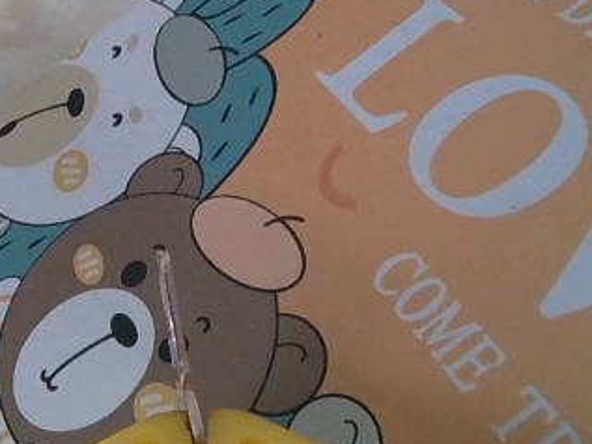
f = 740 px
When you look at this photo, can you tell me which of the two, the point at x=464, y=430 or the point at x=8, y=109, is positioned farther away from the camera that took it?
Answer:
point at x=8, y=109
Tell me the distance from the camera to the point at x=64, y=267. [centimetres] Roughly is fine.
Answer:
12
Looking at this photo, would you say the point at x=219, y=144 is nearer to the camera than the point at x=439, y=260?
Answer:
no
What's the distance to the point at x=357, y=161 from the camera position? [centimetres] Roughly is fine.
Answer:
11
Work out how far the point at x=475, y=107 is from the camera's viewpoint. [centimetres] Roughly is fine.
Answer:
11
